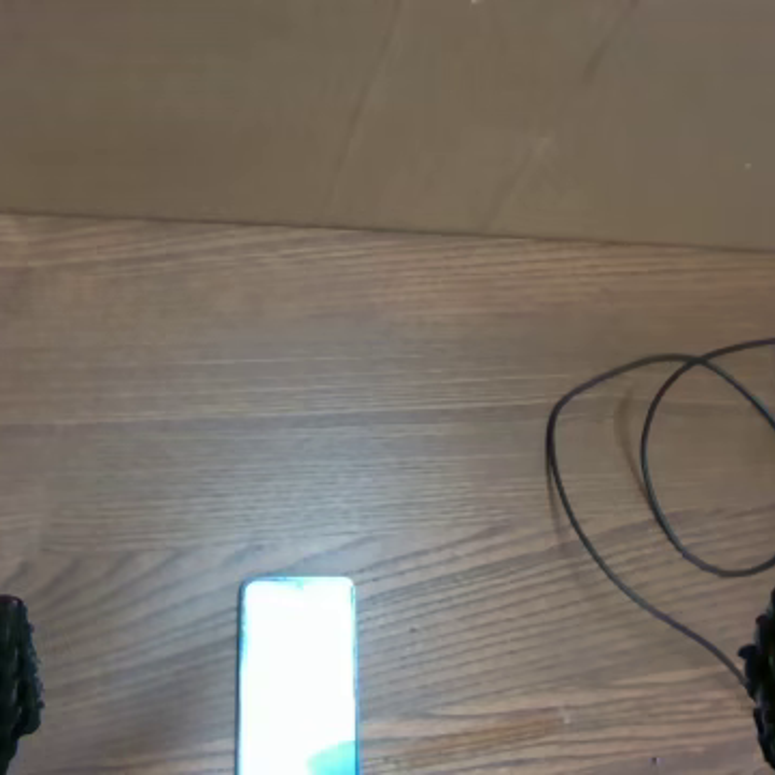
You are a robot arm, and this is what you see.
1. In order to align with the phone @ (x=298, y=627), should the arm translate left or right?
Left.
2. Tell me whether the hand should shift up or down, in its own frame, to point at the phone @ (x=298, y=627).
Down.
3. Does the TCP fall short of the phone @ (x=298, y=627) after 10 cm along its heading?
Yes.
